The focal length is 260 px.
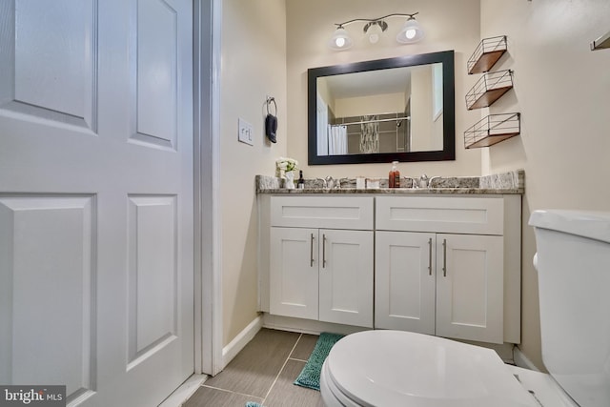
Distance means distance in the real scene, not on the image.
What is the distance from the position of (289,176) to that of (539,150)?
53.4 inches

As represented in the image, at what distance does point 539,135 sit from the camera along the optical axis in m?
1.04

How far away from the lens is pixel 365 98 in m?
1.93

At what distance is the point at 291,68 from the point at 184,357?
2.05 m

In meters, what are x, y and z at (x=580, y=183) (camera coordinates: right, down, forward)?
(0.89, -0.06, 0.82)

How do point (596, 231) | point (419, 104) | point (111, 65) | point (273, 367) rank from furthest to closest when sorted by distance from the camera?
point (419, 104) > point (273, 367) > point (111, 65) > point (596, 231)

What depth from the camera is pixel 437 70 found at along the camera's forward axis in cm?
180

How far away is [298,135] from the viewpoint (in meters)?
2.05

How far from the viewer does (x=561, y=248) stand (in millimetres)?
581

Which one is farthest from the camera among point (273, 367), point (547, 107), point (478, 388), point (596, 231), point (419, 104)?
point (419, 104)

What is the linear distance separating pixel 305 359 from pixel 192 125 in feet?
4.11

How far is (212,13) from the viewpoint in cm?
114

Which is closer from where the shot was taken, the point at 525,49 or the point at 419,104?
the point at 525,49

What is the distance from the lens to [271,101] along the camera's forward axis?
175 centimetres

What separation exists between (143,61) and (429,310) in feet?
5.40

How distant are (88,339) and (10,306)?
228 mm

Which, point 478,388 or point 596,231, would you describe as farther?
point 478,388

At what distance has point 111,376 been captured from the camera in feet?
2.64

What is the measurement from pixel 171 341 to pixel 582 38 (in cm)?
181

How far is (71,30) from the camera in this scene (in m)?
0.70

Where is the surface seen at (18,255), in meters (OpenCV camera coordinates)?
(-0.68, 0.12, 0.61)

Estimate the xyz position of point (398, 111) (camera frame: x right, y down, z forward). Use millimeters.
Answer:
(686, -675, 1867)

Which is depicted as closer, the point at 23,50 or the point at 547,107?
the point at 23,50
